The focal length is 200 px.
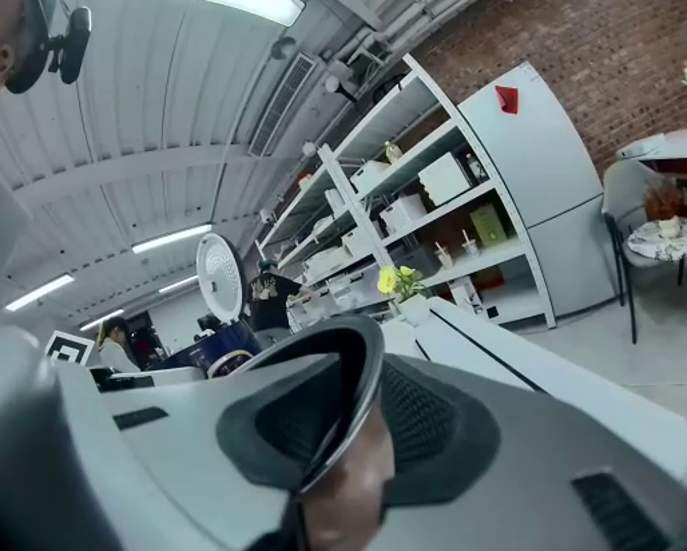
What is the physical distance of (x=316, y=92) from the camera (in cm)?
140.6

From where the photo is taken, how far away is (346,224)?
220.6cm

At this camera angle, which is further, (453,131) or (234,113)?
(234,113)

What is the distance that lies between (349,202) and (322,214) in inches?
45.03

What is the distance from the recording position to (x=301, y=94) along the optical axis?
1403 mm

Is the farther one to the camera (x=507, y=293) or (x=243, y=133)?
(x=243, y=133)

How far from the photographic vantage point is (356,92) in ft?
5.047

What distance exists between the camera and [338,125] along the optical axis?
75.82 inches

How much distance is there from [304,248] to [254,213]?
2.361 metres

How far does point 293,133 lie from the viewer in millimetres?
1818

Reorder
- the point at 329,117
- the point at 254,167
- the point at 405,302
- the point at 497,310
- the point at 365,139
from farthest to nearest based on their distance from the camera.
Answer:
1. the point at 254,167
2. the point at 329,117
3. the point at 365,139
4. the point at 497,310
5. the point at 405,302

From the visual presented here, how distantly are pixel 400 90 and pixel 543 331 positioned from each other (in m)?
1.772

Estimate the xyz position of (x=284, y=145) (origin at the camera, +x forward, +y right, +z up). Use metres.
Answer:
(1.953, -0.683, 1.419)

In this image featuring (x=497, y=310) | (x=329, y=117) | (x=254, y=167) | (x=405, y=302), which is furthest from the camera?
(x=254, y=167)

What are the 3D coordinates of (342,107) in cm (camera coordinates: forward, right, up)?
(171.5, -4.0, 173.4)

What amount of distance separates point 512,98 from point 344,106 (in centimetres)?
162.8

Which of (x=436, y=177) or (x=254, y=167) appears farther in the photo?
(x=254, y=167)

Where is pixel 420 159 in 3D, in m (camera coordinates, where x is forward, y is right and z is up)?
(1.196, 0.518, 0.788)

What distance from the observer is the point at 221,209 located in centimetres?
309.6

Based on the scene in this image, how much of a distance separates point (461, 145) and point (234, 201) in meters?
3.324

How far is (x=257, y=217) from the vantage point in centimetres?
408.4

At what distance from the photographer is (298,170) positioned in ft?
8.383

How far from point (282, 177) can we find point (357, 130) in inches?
89.17
